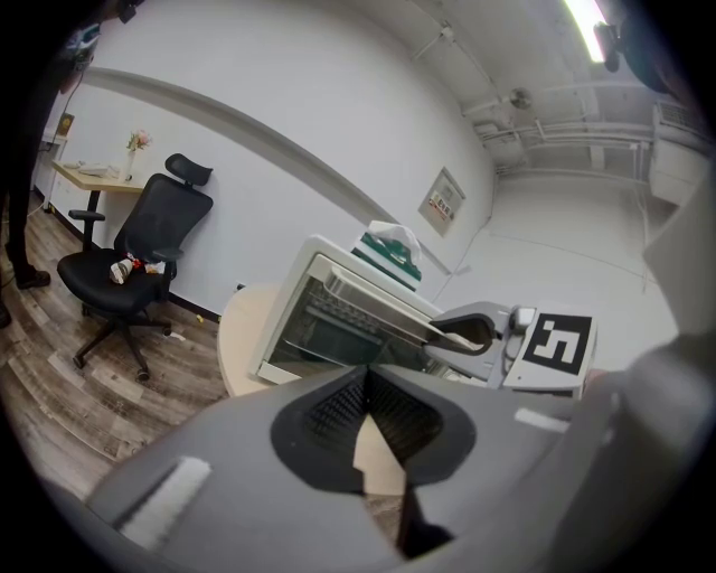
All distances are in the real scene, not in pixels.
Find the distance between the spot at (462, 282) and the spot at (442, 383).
1.871m

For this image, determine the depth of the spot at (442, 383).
0.071m

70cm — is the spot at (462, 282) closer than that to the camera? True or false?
false

